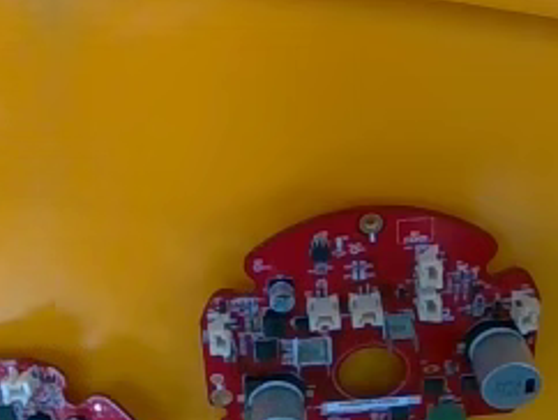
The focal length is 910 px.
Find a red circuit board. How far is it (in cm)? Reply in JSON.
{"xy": [347, 285], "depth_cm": 23.9}
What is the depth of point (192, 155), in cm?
24.1
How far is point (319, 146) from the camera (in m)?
0.241
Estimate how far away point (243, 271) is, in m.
0.252
